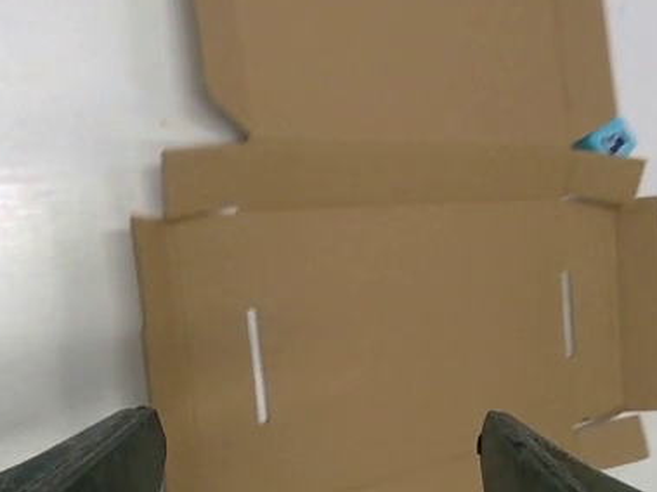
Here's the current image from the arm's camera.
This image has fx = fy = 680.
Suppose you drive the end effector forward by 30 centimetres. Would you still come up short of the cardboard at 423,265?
no
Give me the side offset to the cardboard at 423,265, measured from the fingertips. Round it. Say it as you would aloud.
four centimetres right
